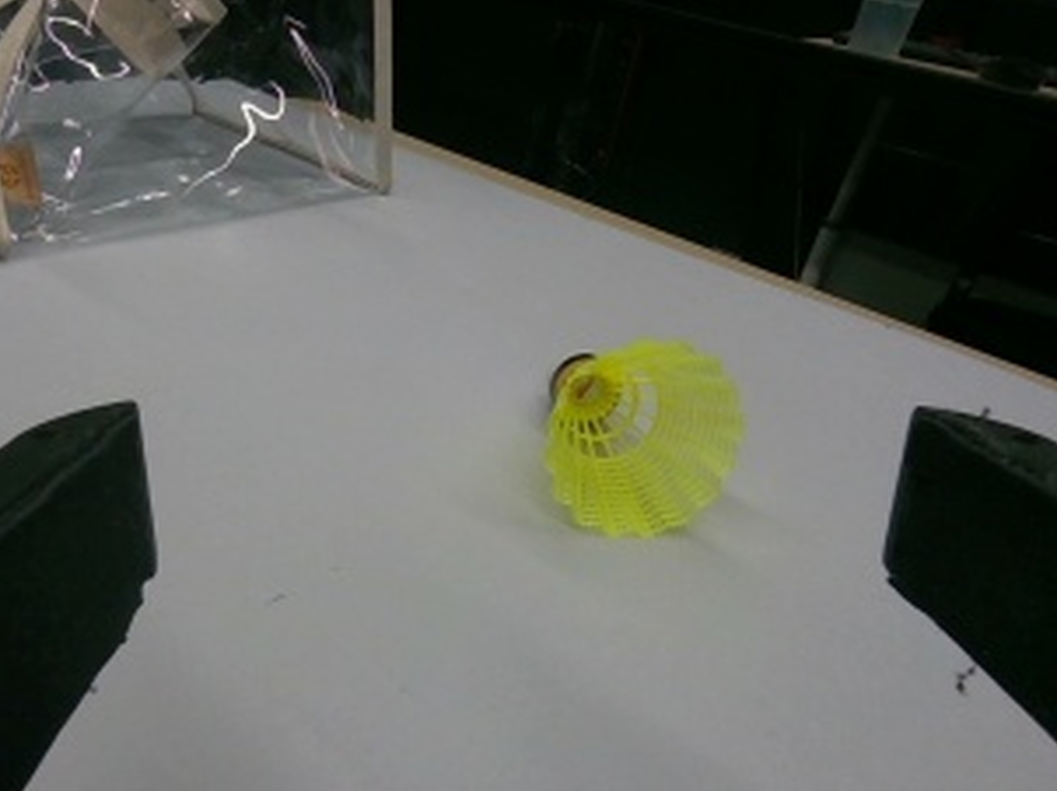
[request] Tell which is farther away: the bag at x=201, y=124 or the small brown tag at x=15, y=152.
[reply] bag
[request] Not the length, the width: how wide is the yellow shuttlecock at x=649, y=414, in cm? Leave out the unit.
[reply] 6.2
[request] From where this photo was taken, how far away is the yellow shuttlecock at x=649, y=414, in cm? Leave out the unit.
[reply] 26.9
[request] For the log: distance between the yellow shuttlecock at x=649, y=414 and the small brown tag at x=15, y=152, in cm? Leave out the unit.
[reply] 31.2
